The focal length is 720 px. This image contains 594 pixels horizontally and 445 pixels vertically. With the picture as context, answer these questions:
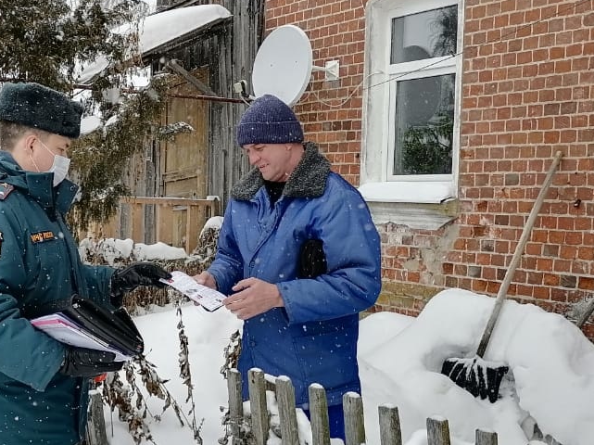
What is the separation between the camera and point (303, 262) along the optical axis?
2.78 metres

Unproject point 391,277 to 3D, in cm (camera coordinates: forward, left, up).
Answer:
(582, -71, -42)

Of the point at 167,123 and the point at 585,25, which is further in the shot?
the point at 167,123

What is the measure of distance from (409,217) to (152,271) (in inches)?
127

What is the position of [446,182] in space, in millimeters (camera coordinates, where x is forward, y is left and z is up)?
(5656, -1091, 307)

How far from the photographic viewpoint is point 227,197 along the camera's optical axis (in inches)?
305

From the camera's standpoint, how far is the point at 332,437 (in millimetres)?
2827

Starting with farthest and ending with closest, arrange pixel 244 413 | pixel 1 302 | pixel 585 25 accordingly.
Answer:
1. pixel 585 25
2. pixel 244 413
3. pixel 1 302

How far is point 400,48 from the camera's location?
19.6ft

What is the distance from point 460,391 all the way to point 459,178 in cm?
159

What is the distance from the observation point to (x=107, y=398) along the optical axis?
3.71m

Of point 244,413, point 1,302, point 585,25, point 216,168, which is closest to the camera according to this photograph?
point 1,302

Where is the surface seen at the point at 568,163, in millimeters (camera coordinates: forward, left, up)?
(4881, -1680, 378)

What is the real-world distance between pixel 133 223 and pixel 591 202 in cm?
591

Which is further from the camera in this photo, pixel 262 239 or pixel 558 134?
pixel 558 134

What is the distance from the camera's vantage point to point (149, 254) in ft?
22.1

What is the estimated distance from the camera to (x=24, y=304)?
2209mm

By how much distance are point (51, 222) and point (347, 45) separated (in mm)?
4190

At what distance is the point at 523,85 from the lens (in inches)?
200

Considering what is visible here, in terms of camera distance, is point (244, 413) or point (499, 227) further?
point (499, 227)

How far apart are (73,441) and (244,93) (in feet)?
17.2

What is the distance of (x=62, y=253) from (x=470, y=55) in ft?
12.4

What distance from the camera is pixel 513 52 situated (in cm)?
511
